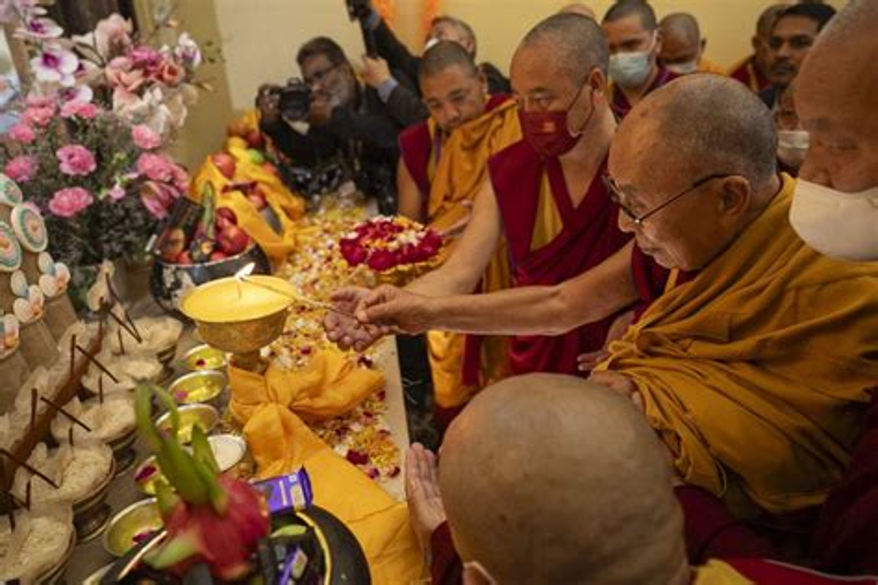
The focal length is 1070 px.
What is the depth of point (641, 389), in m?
1.509
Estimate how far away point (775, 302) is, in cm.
147.2
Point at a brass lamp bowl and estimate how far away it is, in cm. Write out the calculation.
Location: (239, 313)
Endpoints: (186, 315), (291, 304)
Size in the image = √((291 - 186)² + (315 - 304)²) = 106 px
Physical size ≈ 16.5 cm
Depth = focal length × physical size / size in the image = 1070 × 16.5 / 106 = 166.6 cm
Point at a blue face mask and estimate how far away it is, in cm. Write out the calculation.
Location: (632, 67)
Endpoints: (614, 80), (654, 47)
Size in the image = √((654 - 614)² + (80 - 47)²) = 52 px
Physical size ≈ 13.9 cm
Depth = focal length × physical size / size in the image = 1070 × 13.9 / 52 = 286.0 cm
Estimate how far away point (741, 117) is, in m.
1.477
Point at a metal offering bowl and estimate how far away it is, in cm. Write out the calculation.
Location: (132, 526)
Endpoints: (104, 548), (156, 504)
Size in the image = √((156 - 104)² + (548 - 504)²) = 68 px
Physical size ≈ 9.4 cm
Depth = focal length × physical size / size in the image = 1070 × 9.4 / 68 = 147.9 cm
